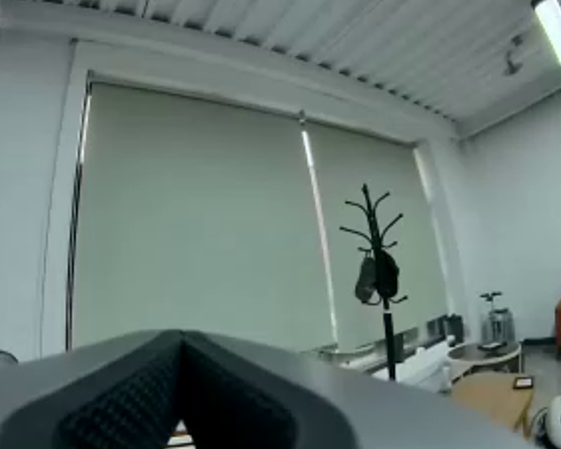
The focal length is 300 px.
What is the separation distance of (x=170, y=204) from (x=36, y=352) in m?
1.06

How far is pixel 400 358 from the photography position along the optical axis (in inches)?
106.93

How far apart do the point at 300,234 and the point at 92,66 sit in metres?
1.79

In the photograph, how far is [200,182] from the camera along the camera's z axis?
183.6cm

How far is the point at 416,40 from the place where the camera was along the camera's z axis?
2277mm

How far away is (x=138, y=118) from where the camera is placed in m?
1.67

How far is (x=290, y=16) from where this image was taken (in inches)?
73.05

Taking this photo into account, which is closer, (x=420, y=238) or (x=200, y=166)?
(x=200, y=166)

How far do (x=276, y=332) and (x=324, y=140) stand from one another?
1599 millimetres

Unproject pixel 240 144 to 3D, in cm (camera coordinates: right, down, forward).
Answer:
(-26.6, -56.2, 208.6)

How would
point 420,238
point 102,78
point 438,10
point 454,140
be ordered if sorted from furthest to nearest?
point 454,140 → point 420,238 → point 438,10 → point 102,78

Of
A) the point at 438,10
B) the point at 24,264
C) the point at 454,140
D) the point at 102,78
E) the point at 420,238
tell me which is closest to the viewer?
the point at 24,264

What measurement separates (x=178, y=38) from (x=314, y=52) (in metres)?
1.12

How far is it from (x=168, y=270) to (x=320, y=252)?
113.4cm

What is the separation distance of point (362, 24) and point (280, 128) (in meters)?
1.00

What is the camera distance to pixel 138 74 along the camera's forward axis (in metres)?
1.60

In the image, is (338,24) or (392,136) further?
(392,136)

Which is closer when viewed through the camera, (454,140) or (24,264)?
(24,264)

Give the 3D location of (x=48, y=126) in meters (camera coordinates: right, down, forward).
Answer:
(-1.169, -0.498, 1.193)

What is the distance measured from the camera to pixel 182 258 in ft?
5.48

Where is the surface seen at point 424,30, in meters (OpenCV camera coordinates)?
(1.234, -1.464, 2.164)

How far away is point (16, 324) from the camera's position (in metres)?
0.97

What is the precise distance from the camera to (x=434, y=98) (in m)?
3.24
